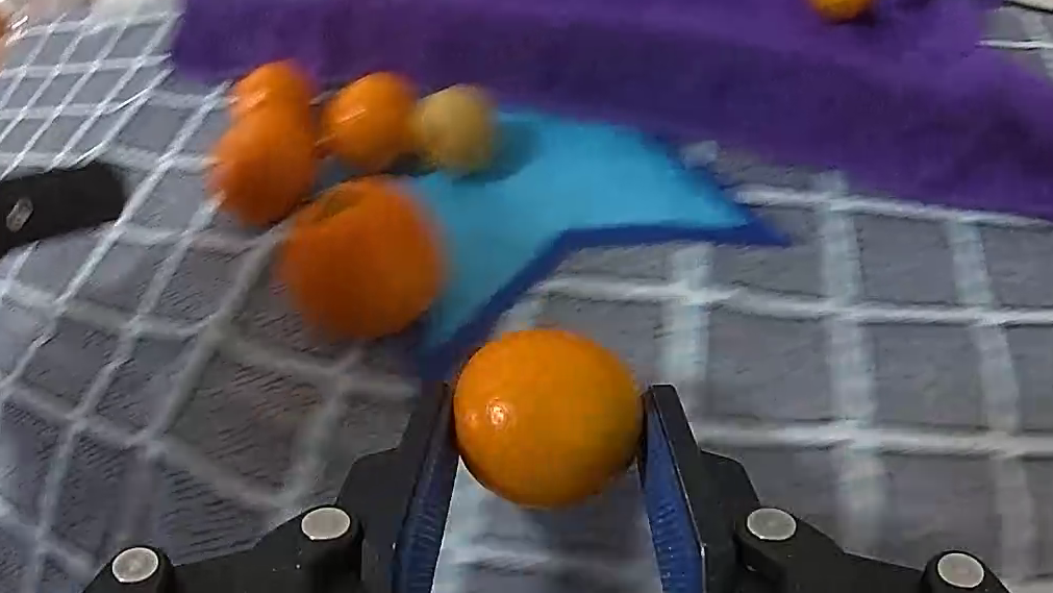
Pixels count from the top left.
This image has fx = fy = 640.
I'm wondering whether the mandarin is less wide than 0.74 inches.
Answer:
no
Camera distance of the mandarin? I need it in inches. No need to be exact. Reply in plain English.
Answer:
Somewhere near 4 inches.
